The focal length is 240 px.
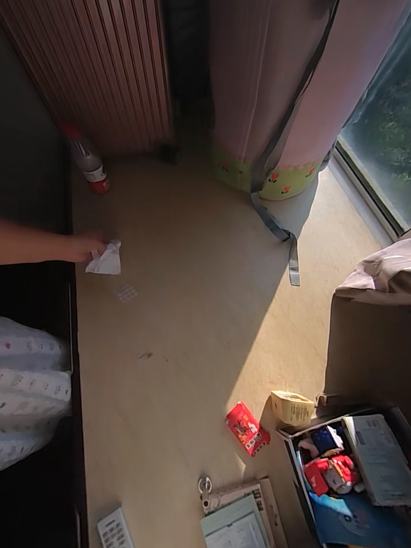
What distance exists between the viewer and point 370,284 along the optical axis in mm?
529

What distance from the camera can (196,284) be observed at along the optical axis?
2.028ft

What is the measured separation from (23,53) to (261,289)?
707 millimetres

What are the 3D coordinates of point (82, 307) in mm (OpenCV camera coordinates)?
(-303, 82, 587)

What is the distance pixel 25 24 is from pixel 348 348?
92.5 centimetres

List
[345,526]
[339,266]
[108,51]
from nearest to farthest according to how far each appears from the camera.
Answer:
1. [345,526]
2. [108,51]
3. [339,266]

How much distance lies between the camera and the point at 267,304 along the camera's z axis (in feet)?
1.986

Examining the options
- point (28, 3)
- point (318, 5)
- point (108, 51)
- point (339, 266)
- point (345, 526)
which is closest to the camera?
point (318, 5)

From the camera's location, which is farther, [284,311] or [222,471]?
[284,311]

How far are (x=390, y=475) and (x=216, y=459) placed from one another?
0.293 meters

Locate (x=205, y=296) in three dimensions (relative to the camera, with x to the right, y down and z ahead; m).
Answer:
(0.000, 0.057, 0.607)

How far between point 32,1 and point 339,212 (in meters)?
0.820

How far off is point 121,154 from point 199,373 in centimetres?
66.4

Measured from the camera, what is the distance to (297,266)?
64.8 centimetres

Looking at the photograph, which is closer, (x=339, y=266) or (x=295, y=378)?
(x=295, y=378)

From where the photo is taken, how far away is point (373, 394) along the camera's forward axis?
501 millimetres

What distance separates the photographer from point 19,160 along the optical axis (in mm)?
593

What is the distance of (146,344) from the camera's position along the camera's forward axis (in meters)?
0.567

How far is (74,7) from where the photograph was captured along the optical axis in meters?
0.433

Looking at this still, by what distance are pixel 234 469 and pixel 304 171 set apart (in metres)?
0.699

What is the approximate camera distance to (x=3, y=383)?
0.371 metres

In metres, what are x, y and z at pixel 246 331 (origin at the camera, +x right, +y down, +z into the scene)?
(0.100, 0.140, 0.582)
